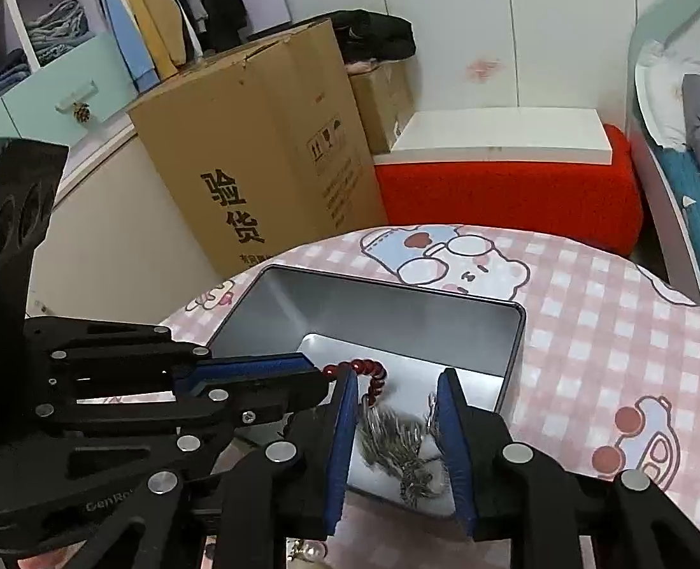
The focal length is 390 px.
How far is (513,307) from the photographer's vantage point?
15.2 centimetres

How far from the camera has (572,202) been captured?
0.915 metres

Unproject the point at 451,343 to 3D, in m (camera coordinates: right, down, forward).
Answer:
(0.051, 0.030, 0.194)

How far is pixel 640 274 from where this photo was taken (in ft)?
0.689

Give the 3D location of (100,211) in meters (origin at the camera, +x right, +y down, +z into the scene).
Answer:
(-0.604, -0.169, 0.802)

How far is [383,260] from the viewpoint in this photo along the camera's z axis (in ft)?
0.960

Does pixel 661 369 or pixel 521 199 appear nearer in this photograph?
pixel 661 369

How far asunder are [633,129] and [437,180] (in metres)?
0.656

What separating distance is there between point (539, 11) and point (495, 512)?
1.263 metres

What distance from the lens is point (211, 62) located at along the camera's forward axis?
77.9 centimetres

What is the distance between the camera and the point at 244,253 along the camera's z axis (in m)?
1.023

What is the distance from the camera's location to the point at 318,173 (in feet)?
2.654

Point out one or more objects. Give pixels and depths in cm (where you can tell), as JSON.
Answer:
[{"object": "silver chain necklace", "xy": [400, 453]}, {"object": "cardboard box", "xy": [267, 166], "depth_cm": 76.7}, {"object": "red stool", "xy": [509, 192], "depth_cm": 97.3}, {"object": "open silver tin box", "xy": [388, 306], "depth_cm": 19.4}]

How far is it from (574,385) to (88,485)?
213mm

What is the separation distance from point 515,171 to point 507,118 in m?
0.258

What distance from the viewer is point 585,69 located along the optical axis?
3.014ft

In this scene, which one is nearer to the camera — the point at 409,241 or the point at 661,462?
the point at 661,462

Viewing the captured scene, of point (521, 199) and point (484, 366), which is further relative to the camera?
point (521, 199)
